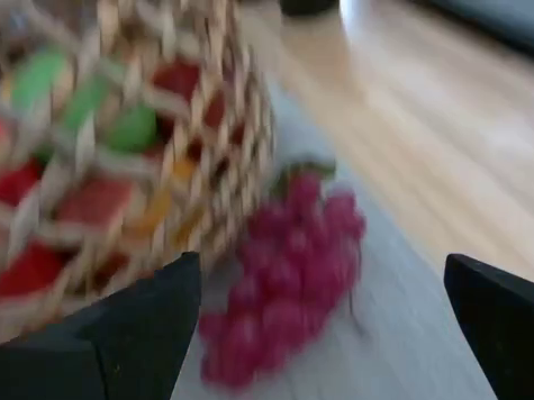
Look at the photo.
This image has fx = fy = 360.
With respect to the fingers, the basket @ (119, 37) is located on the left.
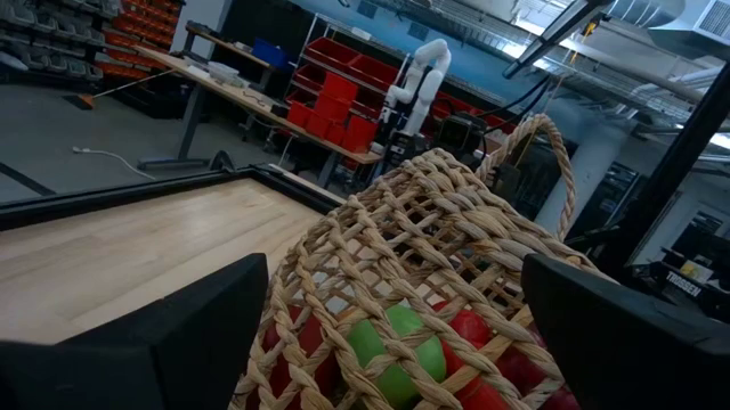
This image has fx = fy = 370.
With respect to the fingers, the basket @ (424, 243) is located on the right.
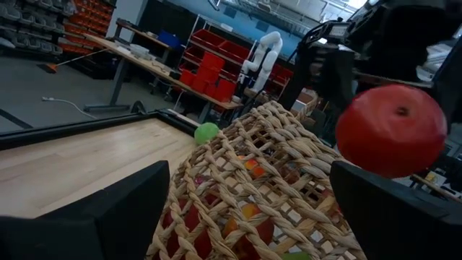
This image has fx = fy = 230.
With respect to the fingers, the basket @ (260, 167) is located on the right.
